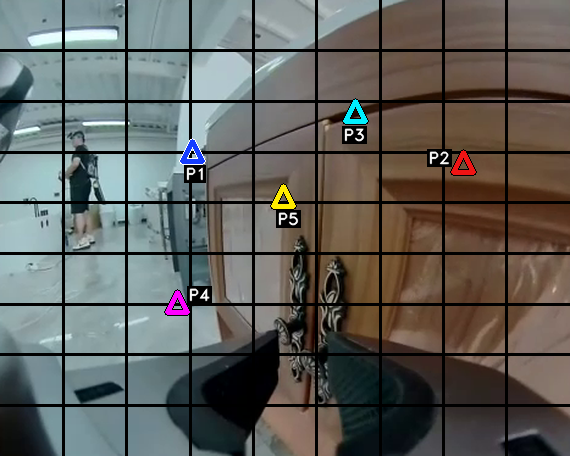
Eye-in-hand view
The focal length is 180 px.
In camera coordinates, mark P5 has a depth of 169 mm.
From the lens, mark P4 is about 1077 mm away.
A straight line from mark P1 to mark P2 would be 3117 mm long.
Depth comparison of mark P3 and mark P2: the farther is mark P3.
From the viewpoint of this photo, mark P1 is 2554 mm away.
